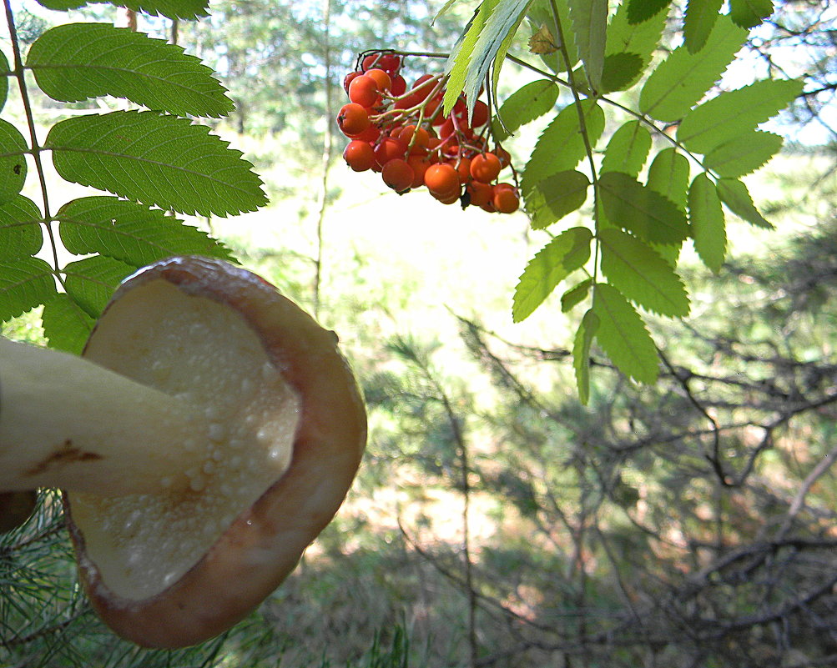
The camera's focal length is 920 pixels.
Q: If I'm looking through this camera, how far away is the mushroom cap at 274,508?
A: From the lens, the mushroom cap at 274,508 is about 13.6 cm away.
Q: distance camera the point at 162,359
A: Seen from the camera, the point at 162,359 lies at a depth of 15.7 cm.
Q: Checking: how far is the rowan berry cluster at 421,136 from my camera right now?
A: The rowan berry cluster at 421,136 sits 28.5 cm from the camera.
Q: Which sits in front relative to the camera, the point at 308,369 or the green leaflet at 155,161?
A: Between the point at 308,369 and the green leaflet at 155,161, the lens is nearest to the point at 308,369.
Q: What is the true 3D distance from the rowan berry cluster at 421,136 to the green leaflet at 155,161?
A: The distance of the rowan berry cluster at 421,136 from the green leaflet at 155,161 is about 10.0 cm.
